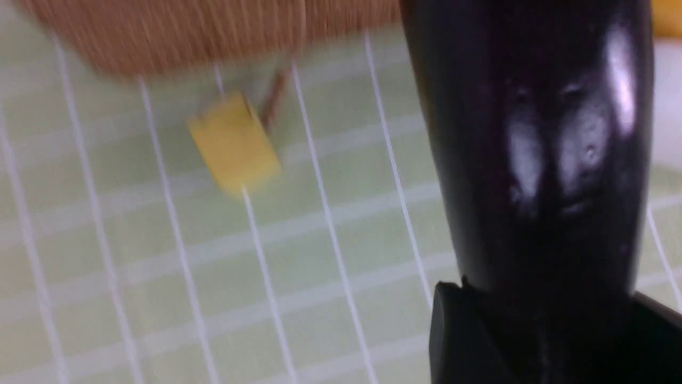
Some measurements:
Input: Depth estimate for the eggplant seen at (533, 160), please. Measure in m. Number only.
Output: 0.076
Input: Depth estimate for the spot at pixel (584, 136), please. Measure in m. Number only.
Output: 0.074
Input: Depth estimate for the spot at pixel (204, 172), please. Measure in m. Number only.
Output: 0.283
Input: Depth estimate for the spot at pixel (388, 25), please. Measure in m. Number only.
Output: 0.280
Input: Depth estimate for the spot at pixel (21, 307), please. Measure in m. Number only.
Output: 0.283
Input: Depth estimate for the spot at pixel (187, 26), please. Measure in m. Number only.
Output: 0.248
